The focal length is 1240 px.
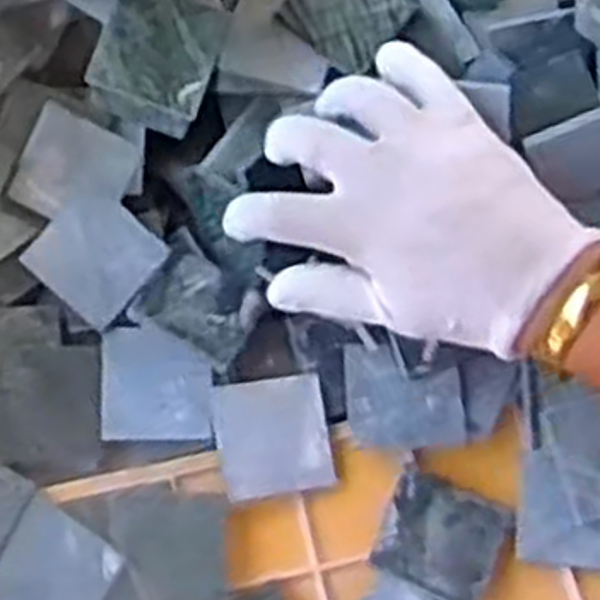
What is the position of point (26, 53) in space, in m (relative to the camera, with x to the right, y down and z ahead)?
(-0.123, -0.111, 0.546)

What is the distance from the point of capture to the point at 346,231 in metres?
0.511

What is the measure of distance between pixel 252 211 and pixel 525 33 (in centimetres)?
15.9

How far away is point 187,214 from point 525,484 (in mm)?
196

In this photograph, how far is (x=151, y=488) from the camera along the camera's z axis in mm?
538

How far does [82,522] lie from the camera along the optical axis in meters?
0.526

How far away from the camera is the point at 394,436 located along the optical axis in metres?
0.541

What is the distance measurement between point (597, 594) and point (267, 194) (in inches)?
8.60

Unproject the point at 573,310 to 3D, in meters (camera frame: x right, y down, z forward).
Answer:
(0.105, 0.003, 0.489)

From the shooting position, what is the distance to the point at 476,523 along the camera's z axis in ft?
1.767

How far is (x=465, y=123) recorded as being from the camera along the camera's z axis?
52.1 centimetres

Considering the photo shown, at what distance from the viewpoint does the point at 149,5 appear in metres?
0.515

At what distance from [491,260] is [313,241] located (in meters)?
0.074

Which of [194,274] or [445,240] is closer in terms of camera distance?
[445,240]

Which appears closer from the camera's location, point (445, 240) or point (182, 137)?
point (445, 240)

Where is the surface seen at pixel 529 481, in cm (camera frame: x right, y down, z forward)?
(9.7, 7.7, 54.3)

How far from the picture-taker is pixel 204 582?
0.518 meters

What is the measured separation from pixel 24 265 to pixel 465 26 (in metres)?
0.232

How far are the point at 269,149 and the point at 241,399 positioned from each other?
11.0cm

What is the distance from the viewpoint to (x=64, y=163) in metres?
0.549
